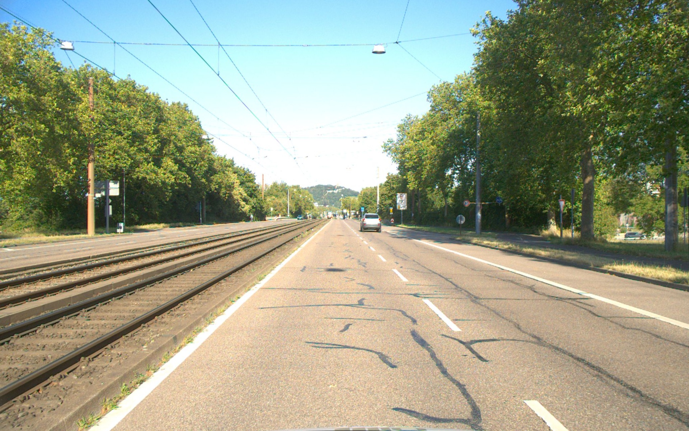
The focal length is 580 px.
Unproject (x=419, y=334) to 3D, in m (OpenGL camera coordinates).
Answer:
(0.91, -1.53, -7.61)

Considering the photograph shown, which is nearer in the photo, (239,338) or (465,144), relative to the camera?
(239,338)

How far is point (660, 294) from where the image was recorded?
11825mm

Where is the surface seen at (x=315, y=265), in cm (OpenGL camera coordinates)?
(-103, -153, -1752)

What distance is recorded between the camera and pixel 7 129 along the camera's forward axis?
40.4m

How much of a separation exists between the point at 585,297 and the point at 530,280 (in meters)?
2.87

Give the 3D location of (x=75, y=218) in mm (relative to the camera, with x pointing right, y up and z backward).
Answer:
(-30145, -725, -63710)

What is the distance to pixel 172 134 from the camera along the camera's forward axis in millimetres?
73438

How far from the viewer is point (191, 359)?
6072 millimetres

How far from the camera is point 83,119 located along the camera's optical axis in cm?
4064

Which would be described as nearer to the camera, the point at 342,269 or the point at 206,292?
the point at 206,292

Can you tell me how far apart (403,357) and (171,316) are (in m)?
4.61

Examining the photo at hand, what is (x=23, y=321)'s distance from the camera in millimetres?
9016

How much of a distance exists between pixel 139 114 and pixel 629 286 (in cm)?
6099

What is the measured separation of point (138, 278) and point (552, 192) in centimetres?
4267

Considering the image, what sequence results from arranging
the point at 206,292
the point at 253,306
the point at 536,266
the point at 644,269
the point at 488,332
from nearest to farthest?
1. the point at 488,332
2. the point at 253,306
3. the point at 206,292
4. the point at 644,269
5. the point at 536,266

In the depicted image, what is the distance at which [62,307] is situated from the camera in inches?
407

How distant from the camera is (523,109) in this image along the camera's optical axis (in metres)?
31.7

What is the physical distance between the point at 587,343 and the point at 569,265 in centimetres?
1214

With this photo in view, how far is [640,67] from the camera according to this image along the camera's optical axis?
61.2 ft

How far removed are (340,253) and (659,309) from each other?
13.9m

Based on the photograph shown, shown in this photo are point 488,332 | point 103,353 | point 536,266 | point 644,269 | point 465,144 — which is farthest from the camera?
point 465,144

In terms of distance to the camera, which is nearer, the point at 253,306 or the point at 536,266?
the point at 253,306
